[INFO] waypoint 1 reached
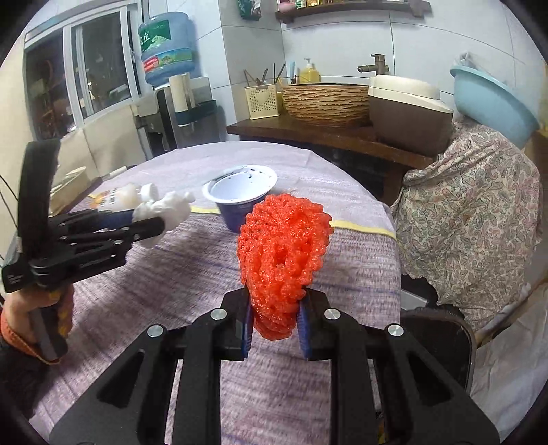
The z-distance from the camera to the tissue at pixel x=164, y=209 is 18.2 cm.
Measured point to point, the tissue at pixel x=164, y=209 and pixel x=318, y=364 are 19.1 cm apart.
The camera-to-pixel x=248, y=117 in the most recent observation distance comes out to 89.9 cm.
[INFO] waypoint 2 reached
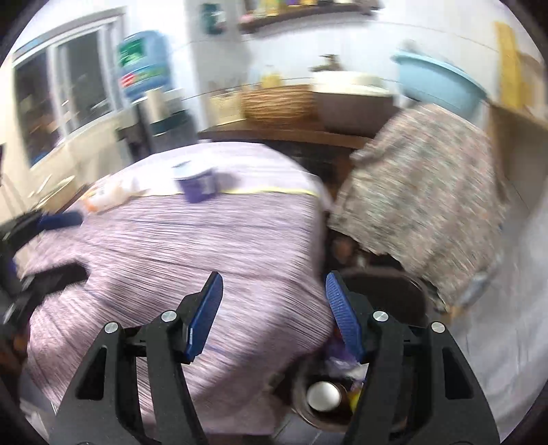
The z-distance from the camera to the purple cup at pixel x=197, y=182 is 31.6 cm.
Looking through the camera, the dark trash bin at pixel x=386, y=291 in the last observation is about 37.4 cm away.
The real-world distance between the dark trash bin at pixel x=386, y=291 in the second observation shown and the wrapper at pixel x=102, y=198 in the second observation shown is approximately 64.2 cm.
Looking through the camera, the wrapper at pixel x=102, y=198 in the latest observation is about 34.9 cm away.
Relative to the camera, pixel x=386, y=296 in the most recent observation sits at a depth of 38.1 cm.
